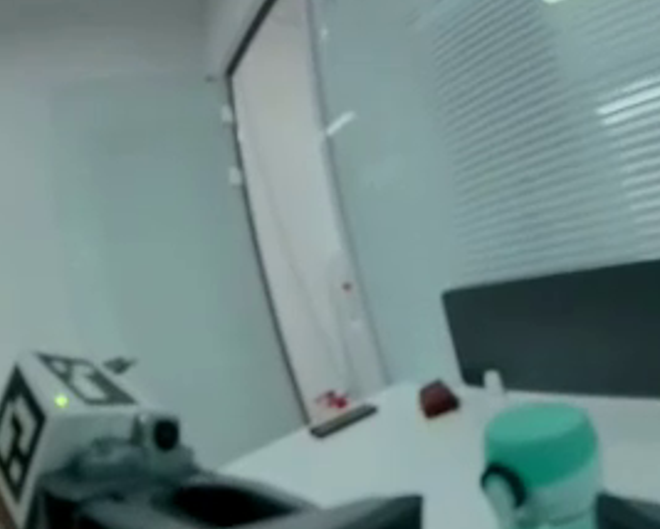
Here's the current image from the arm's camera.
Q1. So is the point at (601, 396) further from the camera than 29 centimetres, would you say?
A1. yep

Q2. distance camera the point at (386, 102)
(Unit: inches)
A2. about 38.0 inches

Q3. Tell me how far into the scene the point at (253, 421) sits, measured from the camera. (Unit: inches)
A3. about 75.2 inches

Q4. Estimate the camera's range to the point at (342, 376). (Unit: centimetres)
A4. about 243.8 centimetres

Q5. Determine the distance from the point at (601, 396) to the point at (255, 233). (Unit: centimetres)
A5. about 185.3 centimetres

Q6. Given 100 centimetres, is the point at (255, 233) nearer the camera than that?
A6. nope

